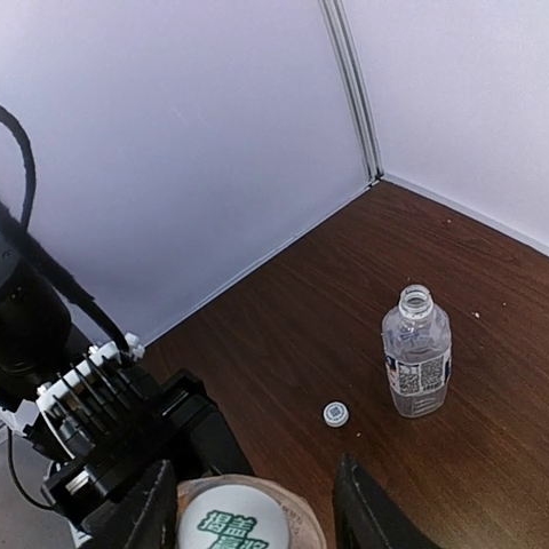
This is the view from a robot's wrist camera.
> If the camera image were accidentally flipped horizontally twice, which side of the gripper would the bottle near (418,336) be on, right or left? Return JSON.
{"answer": "right"}
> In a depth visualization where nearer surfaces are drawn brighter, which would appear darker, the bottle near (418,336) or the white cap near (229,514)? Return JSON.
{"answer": "the bottle"}
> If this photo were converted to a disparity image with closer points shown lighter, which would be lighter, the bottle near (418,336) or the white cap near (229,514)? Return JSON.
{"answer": "the white cap"}
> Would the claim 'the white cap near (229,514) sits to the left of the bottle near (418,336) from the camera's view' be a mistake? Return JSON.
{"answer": "no"}
